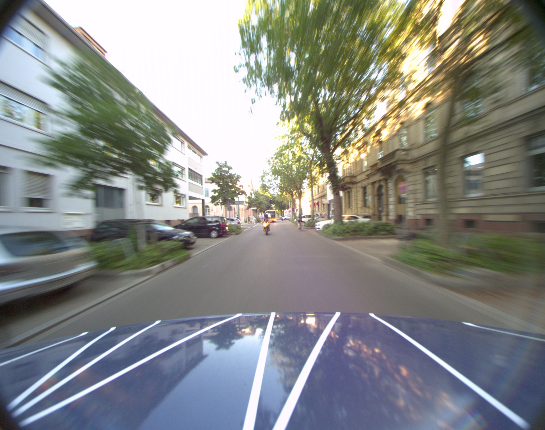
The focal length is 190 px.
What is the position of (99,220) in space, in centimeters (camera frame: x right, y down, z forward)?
(-1027, 21, 1129)

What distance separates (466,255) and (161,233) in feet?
33.5

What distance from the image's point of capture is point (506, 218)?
798 cm

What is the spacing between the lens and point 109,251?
21.3 feet

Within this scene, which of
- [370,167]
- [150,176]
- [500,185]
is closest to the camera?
[150,176]

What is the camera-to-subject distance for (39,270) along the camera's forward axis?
3170 millimetres

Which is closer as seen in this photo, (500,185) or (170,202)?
(500,185)

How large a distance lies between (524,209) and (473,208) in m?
1.85

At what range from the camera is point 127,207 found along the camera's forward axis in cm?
1316

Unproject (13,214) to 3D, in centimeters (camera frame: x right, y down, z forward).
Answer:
(-1008, -12, 741)

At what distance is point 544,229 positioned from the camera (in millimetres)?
7043

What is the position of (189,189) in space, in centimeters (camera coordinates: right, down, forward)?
(-1005, -336, 2302)

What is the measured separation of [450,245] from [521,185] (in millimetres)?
6591

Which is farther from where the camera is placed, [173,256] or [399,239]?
[399,239]

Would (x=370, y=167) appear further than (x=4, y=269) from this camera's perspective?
Yes

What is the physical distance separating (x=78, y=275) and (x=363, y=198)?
2270 centimetres

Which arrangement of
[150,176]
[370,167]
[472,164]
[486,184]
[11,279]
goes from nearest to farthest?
1. [11,279]
2. [150,176]
3. [486,184]
4. [472,164]
5. [370,167]

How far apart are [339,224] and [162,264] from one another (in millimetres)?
9426

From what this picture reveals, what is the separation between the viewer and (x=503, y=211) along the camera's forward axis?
26.5 ft

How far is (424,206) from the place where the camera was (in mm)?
12331

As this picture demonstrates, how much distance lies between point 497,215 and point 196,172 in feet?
87.0

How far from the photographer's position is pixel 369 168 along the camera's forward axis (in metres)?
19.5

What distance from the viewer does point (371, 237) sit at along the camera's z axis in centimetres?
1094
